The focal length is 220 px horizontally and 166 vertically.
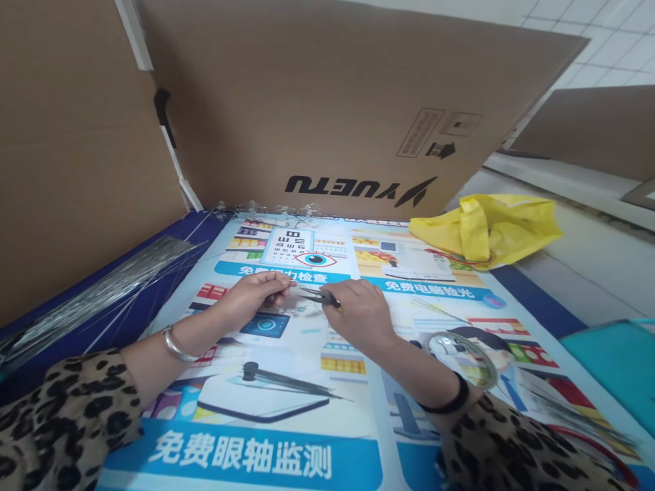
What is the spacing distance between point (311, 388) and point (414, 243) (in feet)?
1.47

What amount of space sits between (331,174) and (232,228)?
28.8 centimetres

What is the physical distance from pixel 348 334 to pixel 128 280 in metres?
0.35

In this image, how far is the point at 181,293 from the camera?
0.31m

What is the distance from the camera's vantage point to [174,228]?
0.45 m

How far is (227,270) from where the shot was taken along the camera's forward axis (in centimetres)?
36.8

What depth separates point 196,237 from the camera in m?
0.43

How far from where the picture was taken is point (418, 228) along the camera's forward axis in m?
0.58

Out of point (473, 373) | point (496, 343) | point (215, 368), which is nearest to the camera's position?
point (215, 368)

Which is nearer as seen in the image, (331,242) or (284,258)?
(284,258)

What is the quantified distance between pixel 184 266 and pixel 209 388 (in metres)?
0.24

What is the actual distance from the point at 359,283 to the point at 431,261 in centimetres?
27.7

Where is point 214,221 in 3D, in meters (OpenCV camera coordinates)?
(-0.285, -0.082, 0.506)

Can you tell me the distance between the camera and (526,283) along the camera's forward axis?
53.2cm

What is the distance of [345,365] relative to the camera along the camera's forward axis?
27.9cm

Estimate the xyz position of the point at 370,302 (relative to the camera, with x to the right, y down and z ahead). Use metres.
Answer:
(0.049, 0.090, 0.269)

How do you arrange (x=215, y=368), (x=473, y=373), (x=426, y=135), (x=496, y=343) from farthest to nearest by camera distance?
(x=426, y=135) > (x=496, y=343) > (x=473, y=373) > (x=215, y=368)

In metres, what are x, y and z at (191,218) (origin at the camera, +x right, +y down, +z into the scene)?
(-0.340, -0.089, 0.493)

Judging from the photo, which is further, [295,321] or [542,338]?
[542,338]

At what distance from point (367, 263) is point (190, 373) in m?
0.36

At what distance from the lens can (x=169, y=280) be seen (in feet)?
1.07

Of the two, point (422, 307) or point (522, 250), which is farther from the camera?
point (522, 250)

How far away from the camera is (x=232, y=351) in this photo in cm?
26.0
